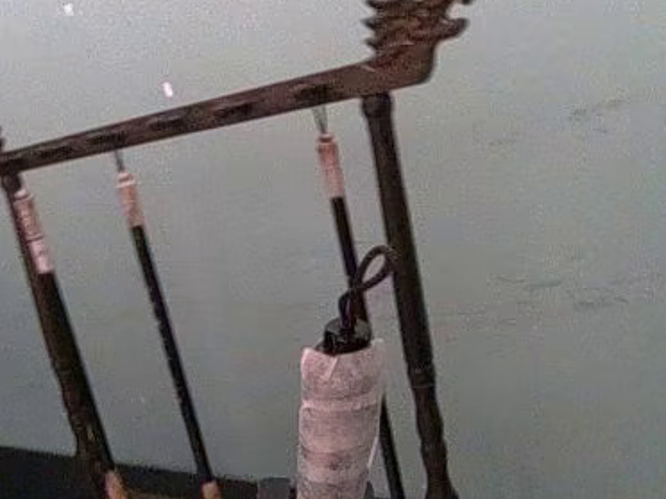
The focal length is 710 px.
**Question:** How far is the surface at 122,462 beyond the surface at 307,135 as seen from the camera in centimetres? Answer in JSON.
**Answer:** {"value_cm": 23.4}

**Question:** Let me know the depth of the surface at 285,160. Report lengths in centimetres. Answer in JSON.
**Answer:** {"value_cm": 53.0}

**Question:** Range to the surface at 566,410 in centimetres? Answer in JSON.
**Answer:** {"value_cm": 49.2}

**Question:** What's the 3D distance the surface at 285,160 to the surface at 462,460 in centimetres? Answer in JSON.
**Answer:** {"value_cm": 26.7}

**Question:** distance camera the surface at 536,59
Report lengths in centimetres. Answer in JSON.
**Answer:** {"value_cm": 42.9}

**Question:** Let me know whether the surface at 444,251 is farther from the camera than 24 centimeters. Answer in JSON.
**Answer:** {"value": true}

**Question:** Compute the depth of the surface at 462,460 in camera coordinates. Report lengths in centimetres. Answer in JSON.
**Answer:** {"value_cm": 54.5}

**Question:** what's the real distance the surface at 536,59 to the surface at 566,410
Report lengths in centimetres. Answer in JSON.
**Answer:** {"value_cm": 23.6}

